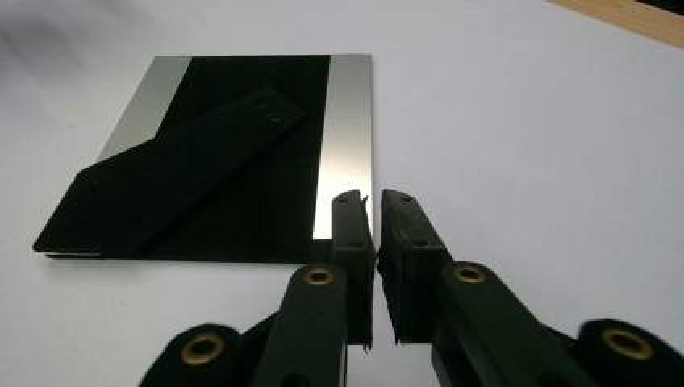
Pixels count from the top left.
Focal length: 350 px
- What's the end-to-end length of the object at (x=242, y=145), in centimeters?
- About 13.8 cm.
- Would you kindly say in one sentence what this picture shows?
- The picture shows a black two-fingered gripper near a flat black and silver item on a white surface.
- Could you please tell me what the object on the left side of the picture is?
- It looks like the back of a picture frame with a black fold-out stand.
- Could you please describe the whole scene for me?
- A flat, square object with a black center and silver strips along two sides lies on a white surface, with a black flap angled across it. A black gripper with brass-coloured rings at its joints reaches in from the bottom of the picture. A bit of tan, wood-like material shows in the top right corner.
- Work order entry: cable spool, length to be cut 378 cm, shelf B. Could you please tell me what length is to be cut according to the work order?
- 378 cm
